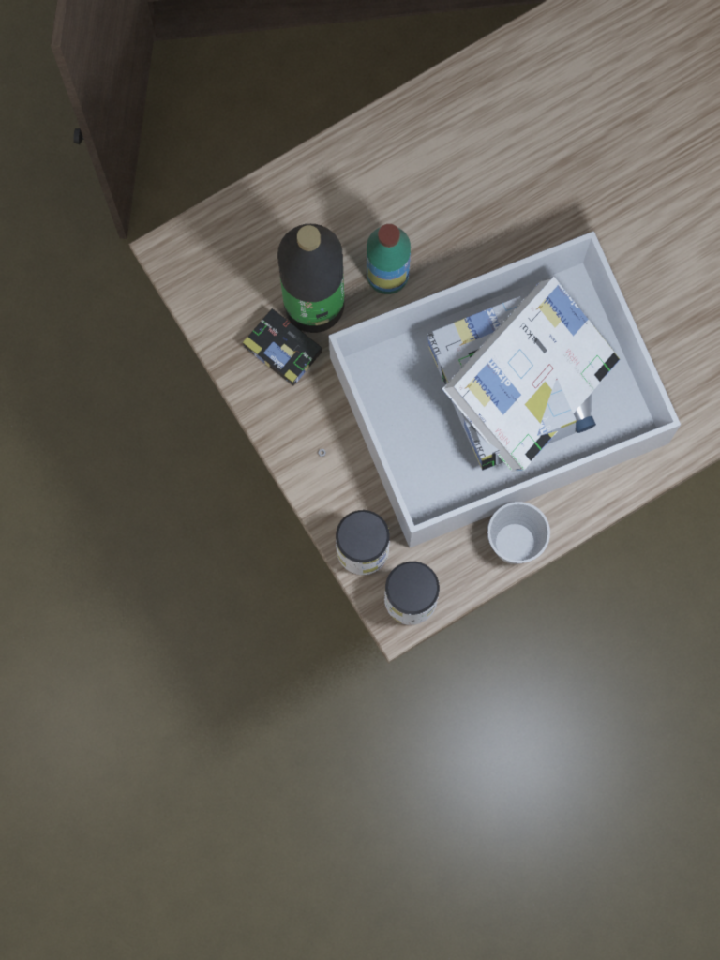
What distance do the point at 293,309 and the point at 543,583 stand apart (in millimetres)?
1019

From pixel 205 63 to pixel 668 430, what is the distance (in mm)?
1485

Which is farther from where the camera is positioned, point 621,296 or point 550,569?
point 550,569

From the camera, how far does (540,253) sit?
3.017m

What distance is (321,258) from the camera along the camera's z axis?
9.377 ft

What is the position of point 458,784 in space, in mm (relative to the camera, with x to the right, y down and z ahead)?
(173, 533, 3788)

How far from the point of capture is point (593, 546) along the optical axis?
3.873 m

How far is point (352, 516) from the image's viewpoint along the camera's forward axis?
2.952m

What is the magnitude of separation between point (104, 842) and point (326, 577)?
606 millimetres

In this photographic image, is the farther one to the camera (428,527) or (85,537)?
(85,537)

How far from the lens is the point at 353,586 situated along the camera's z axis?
9.986 ft

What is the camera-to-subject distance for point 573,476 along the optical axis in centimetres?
302.6

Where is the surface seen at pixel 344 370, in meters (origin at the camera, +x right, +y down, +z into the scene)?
(-0.021, -0.151, 2.983)

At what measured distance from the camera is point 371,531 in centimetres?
294.8

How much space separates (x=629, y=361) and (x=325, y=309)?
444 millimetres

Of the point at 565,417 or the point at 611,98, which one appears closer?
the point at 565,417

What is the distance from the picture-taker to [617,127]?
318.1 cm
